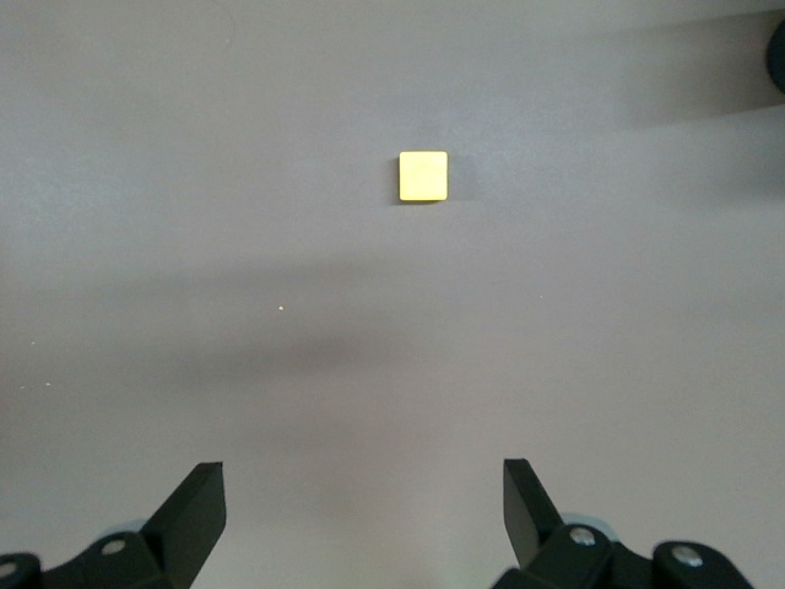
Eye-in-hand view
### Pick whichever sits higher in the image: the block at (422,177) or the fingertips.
The block at (422,177)

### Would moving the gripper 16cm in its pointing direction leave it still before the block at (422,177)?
Yes

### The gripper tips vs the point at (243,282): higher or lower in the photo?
Lower

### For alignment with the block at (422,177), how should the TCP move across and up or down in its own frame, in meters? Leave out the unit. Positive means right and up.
0.043, 0.145

